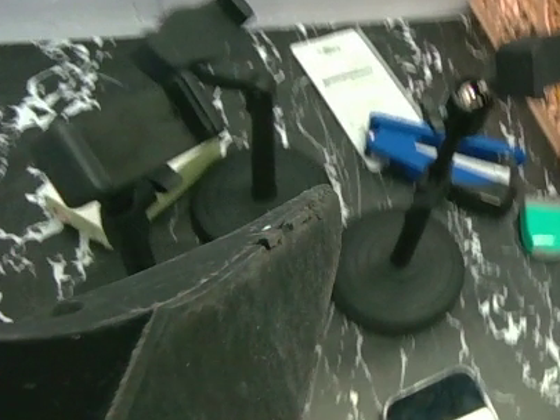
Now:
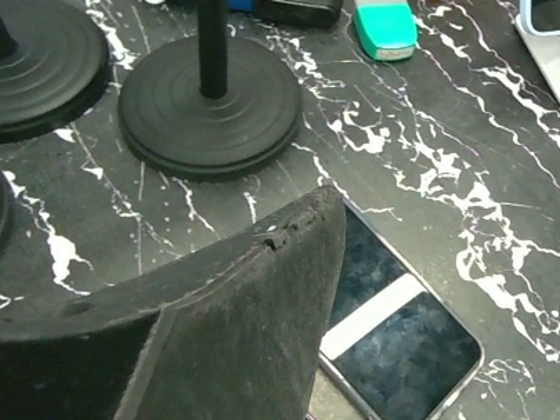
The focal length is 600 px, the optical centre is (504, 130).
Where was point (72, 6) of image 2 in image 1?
[317, 161]
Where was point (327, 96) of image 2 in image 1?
[483, 276]
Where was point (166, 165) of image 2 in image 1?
[350, 312]
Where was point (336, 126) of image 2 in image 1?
[484, 307]
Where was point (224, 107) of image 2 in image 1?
[405, 276]
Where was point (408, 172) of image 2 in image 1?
[534, 364]
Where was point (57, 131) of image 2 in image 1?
hidden
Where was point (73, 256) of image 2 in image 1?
hidden
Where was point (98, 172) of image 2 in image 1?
hidden
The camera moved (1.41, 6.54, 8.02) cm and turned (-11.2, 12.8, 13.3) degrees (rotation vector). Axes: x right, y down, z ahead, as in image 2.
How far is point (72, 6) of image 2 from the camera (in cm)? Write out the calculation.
Match in image 1: (317, 161)
Lens distortion: too large to triangulate
Estimated depth ≈ 41.5 cm
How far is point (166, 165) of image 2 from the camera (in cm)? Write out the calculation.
Match in image 1: (350, 312)
Lens distortion: small
Without the rotation = (350, 312) rotated by (11.2, -12.8, -13.3) degrees = (244, 246)
Disparity in y = 246 - 165 = 81 px
Pixels from centre = 246 - 130 = 116 px
Depth = (focal length * move down - pixels from centre * move ahead) / disparity = (600 * 6.54 - 116 * 8.02) / 81 = (3924 - 930.32) / 81 = 2993.68 / 81 = 37.0 cm
